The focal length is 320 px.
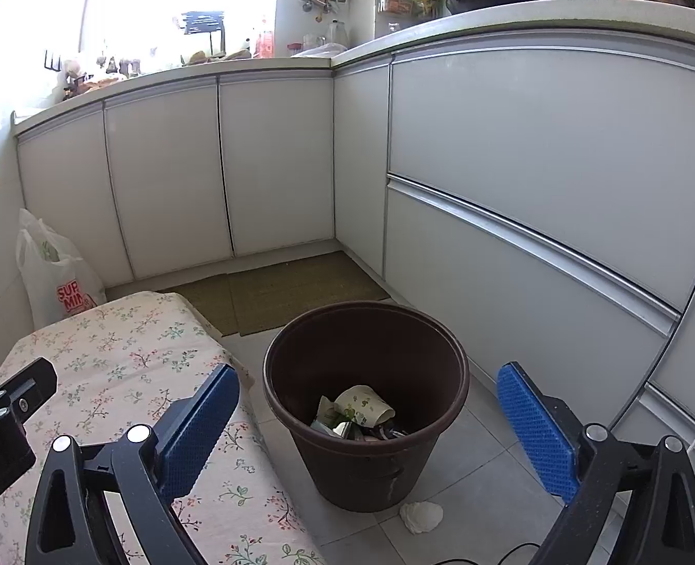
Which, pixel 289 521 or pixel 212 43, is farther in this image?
pixel 212 43

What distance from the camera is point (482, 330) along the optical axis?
0.596 meters

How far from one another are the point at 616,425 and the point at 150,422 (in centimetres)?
65.6

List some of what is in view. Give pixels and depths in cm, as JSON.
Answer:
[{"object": "white crumpled wad", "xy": [422, 516], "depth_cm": 41.8}, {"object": "brown bin", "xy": [367, 396], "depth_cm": 51.1}, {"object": "mat", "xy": [287, 293], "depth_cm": 107.9}]

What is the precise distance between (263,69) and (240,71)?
77mm

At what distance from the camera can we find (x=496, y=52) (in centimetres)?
38.4

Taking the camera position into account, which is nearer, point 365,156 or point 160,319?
point 160,319

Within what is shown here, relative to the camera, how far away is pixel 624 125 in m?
0.241

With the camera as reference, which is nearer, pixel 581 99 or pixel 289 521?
pixel 289 521

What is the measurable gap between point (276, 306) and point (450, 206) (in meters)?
0.638

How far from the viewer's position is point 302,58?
0.879 meters

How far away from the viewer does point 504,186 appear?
46.8 centimetres

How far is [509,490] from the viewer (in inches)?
17.58

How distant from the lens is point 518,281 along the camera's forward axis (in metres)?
0.483

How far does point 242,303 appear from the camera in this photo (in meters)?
1.027

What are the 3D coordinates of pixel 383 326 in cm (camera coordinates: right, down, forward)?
(5.7, 7.1, 50.4)

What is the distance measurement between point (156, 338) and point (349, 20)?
171.5 centimetres

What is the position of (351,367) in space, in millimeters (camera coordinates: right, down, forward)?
(6, 148, 544)
